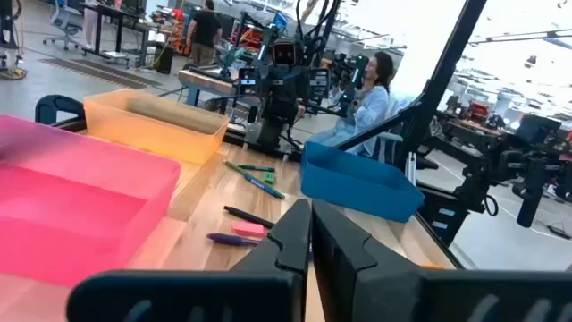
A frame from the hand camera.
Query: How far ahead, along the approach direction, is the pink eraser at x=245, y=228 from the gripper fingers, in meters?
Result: Something like 0.27m.
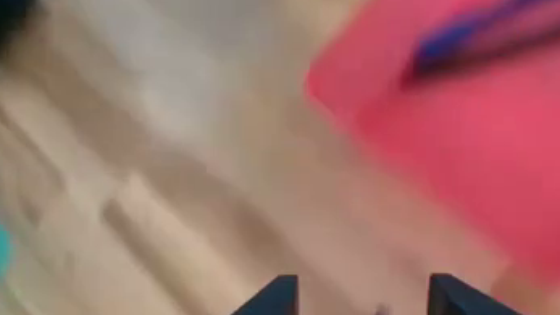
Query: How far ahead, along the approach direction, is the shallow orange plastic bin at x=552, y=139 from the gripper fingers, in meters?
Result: Something like 0.21m.
